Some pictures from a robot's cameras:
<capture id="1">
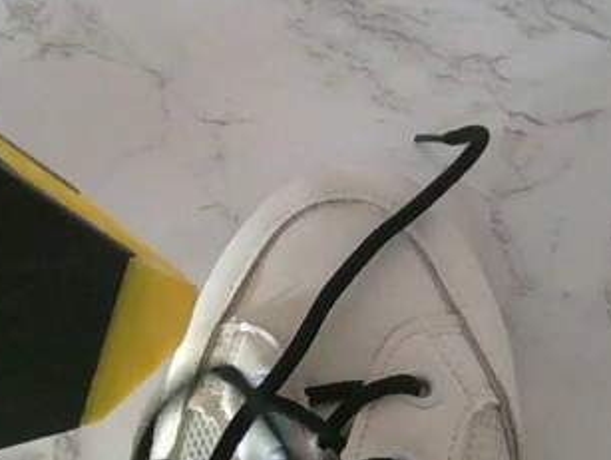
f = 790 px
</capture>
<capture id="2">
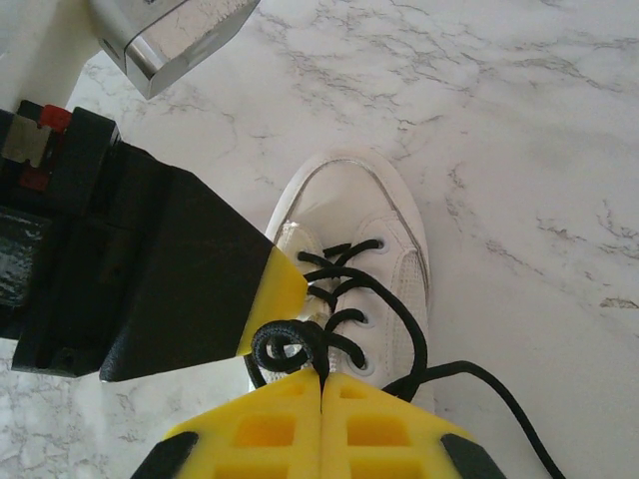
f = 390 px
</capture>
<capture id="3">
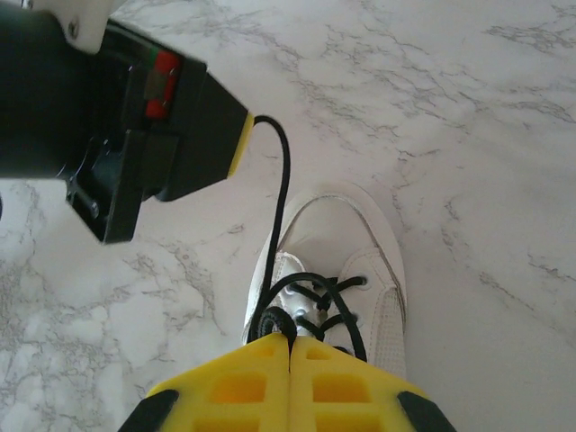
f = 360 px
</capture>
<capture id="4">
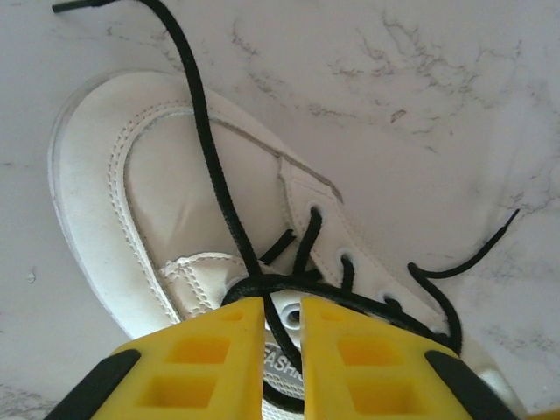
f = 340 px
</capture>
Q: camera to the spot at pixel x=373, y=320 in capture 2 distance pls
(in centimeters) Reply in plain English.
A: 14.5 centimetres or so.
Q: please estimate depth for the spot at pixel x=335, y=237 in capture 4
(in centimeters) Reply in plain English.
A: It's 11.4 centimetres away.
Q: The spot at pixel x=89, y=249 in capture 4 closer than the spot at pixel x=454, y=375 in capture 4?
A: No
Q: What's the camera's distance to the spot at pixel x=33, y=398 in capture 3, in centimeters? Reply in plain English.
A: Depth: 24.5 centimetres.
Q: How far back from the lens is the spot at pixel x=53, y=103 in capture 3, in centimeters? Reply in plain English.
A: Somewhere near 10.7 centimetres.
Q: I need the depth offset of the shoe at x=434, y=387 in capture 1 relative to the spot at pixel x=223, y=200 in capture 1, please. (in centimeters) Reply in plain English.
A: I'd say -11.2 centimetres.
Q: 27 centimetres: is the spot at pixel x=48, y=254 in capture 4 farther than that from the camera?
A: No
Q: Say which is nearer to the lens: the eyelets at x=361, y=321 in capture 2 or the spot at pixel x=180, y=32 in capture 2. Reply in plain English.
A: Looks like the spot at pixel x=180, y=32 in capture 2.
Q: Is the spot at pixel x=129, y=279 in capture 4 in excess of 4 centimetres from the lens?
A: Yes
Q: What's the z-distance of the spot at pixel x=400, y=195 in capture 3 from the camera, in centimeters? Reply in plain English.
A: Somewhere near 24.5 centimetres.
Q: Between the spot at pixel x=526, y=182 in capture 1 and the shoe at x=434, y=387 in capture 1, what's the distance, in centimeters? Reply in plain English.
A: That's roughly 11.1 centimetres.
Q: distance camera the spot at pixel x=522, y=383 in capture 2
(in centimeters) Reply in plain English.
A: Maybe 17.4 centimetres.
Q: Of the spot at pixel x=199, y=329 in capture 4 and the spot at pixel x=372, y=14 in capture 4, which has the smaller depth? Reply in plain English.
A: The nearer one is the spot at pixel x=199, y=329 in capture 4.
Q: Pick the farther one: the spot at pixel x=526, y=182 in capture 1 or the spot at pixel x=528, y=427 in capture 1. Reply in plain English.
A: The spot at pixel x=526, y=182 in capture 1 is farther.
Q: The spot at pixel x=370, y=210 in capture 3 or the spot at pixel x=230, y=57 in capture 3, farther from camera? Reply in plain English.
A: The spot at pixel x=230, y=57 in capture 3 is more distant.
